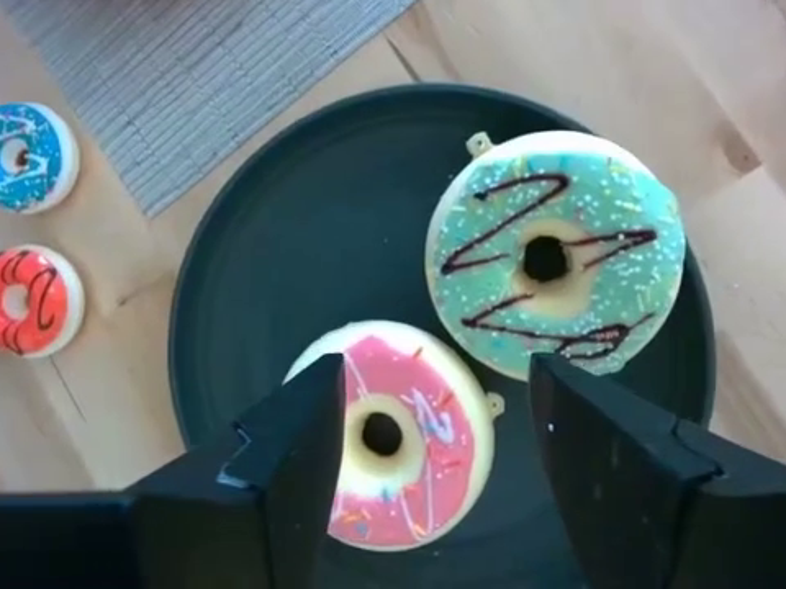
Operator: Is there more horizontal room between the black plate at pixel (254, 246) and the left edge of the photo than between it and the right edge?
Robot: no
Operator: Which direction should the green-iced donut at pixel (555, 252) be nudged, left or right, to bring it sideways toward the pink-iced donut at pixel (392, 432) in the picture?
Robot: left
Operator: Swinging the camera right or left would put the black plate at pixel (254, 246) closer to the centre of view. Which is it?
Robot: left
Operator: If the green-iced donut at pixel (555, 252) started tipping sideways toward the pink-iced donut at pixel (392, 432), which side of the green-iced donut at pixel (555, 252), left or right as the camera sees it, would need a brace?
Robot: left
